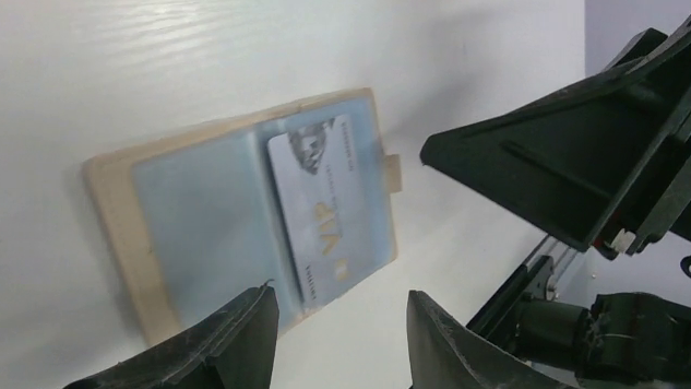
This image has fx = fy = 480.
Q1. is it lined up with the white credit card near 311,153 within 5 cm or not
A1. yes

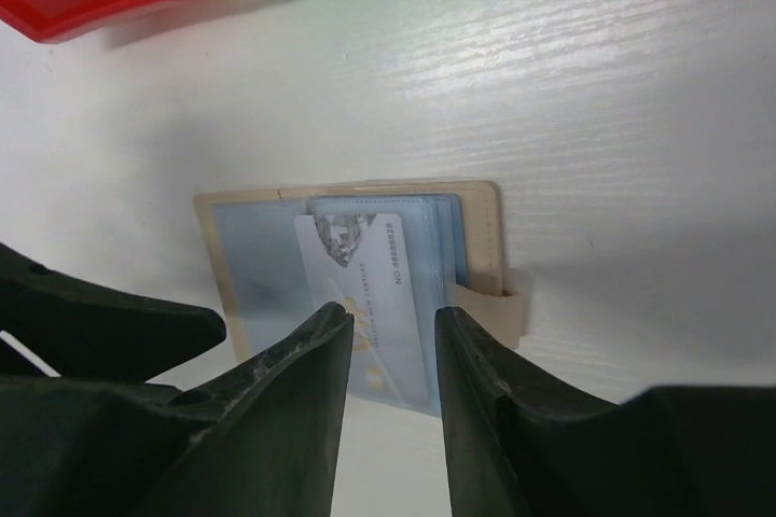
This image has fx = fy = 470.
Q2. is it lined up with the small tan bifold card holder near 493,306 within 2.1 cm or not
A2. no

